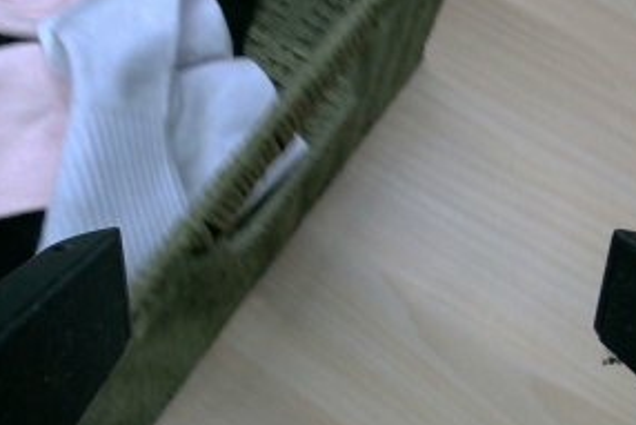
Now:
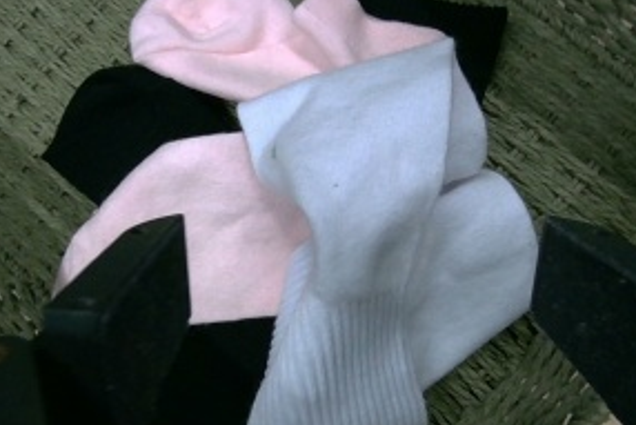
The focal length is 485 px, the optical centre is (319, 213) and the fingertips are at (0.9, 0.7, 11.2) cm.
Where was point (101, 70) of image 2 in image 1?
out of view
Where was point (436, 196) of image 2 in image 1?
[179, 51]
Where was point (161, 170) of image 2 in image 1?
out of view
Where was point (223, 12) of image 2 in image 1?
out of view
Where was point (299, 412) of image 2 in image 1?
[73, 219]
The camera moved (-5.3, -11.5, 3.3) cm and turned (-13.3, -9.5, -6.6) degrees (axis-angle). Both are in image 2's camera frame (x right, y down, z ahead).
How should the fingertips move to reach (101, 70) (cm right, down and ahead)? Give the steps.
Same point in image 1: out of view, so can't triangulate
Depth by eye ≈ 22.7 cm
Right of the camera = (x − centre x) × depth ÷ focal length = (101 − 319) × 22.7 ÷ 485 = -10.2 cm
Down from the camera = (y − centre y) × depth ÷ focal length = (70 − 213) × 22.7 ÷ 485 = -6.7 cm
From the fingertips = (right, down, depth) − fingertips = (-10.2, -6.7, 22.7) − (0.9, 0.7, 11.2) = (-11.1, -7.4, 11.5) cm
Would the fingertips close on that exact spot? no
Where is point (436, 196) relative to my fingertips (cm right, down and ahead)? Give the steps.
Same point in image 1: (179, 51)
Lens distortion: small
With the camera's turn undone = (179, 51) rotated by (13.3, 9.5, 6.6) degrees = (280, -92)
Disparity in y = -92 − 196 = -288 px
Pixels from centre = -92 − 213 = -305 px
Depth = (focal length × move down − pixels from centre × move ahead) ÷ disparity = (485 × (-11.5) − (-305) × 3.3) ÷ (-288) = (-5577.5 − (-1006.5)) ÷ (-288) = -4571 ÷ (-288) = 15.9 cm
Right of the camera = (x − centre x) × depth ÷ focal length = (436 − 319) × 15.9 ÷ 485 = 3.8 cm
Down from the camera = (y − centre y) × depth ÷ focal length = (196 − 213) × 15.9 ÷ 485 = -0.6 cm
From the fingertips = (right, down, depth) − fingertips = (3.8, -0.6, 15.9) − (0.9, 0.7, 11.2) = (2.9, -1.3, 4.7) cm
Would the fingertips close on that exact spot? no
